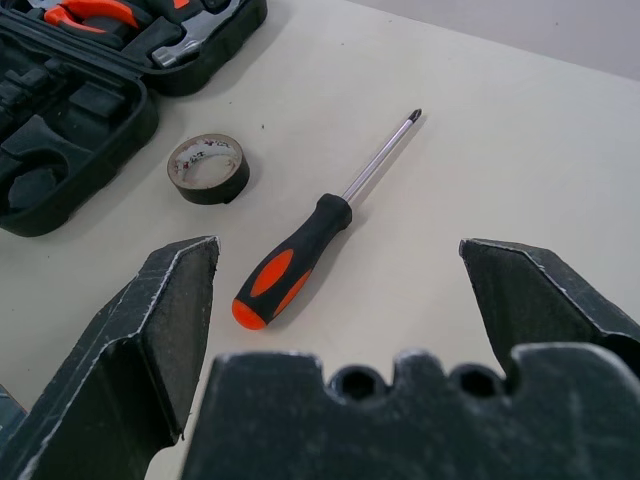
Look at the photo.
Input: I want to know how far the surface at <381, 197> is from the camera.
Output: ~26.4 cm
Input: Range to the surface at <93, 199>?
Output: ~28.7 cm
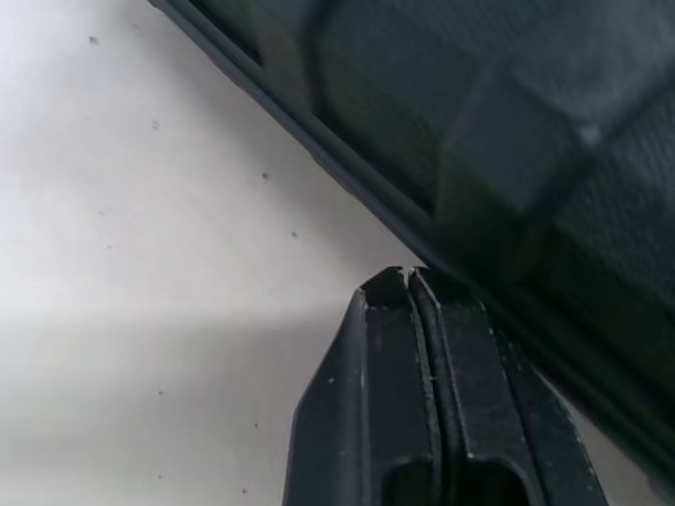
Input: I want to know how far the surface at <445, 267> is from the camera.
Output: ~9.3 cm
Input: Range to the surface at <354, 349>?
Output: ~7.2 cm
